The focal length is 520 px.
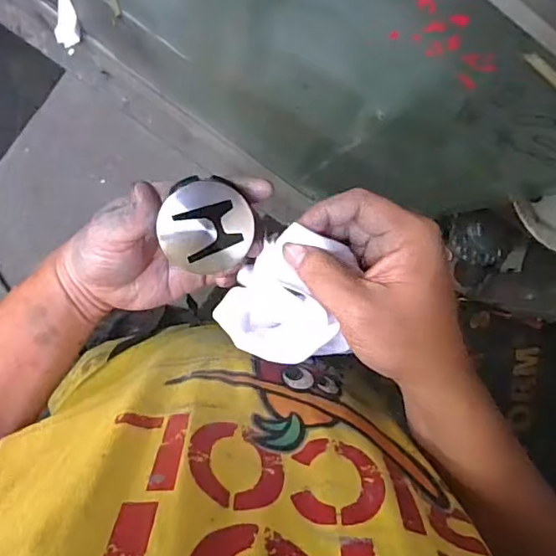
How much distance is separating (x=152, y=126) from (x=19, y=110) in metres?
0.310

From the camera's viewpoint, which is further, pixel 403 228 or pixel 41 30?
pixel 41 30

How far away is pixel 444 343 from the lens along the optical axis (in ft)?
0.999

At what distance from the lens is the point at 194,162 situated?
4.353 ft

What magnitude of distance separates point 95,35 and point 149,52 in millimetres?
147

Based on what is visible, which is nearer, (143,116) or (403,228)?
(403,228)

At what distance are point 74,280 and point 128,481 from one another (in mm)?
171

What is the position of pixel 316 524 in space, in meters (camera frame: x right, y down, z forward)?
(0.019, 0.121, 0.256)

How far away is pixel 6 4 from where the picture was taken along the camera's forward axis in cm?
122.4

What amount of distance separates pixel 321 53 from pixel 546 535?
58.5 cm

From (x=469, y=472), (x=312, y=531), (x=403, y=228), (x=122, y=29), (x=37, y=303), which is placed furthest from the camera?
(x=122, y=29)

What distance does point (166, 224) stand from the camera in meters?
0.303

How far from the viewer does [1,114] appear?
1.237 m

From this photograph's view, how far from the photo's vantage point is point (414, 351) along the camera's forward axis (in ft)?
0.990

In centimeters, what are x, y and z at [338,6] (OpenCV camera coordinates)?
(7.1, -31.8, 61.2)

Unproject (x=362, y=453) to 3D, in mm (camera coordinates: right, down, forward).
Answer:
(50, 102, 304)

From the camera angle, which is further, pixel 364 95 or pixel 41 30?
pixel 41 30

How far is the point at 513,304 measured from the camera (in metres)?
1.189

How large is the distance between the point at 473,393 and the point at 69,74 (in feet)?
4.120

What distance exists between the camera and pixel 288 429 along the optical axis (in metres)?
0.313

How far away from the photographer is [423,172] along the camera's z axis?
783mm

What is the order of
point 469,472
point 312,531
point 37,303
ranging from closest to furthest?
point 312,531, point 469,472, point 37,303

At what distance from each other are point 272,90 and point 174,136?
57.2cm
